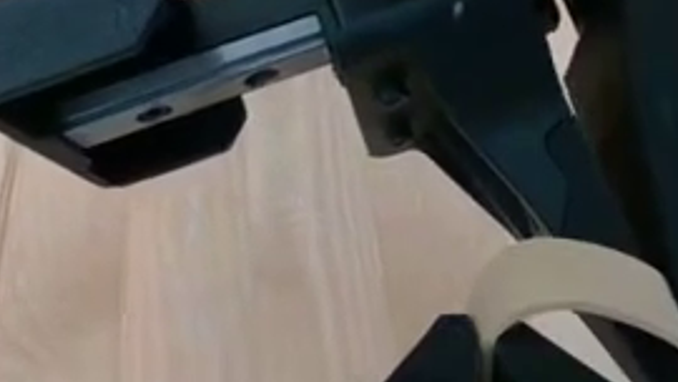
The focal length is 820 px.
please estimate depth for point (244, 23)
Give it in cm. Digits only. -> 14.2
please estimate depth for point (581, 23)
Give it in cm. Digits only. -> 14.3
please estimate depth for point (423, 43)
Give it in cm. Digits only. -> 12.5
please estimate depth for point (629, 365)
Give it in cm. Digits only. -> 12.7
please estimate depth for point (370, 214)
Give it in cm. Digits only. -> 30.2
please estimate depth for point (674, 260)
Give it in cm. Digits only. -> 12.2
